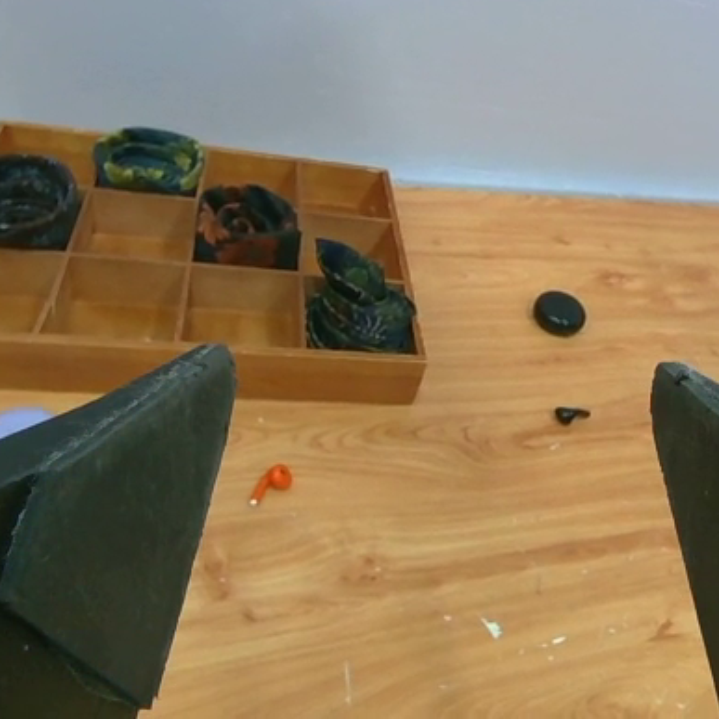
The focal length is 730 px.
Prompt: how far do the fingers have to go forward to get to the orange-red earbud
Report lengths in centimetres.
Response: 12.1

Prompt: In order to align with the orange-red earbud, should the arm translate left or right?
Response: left

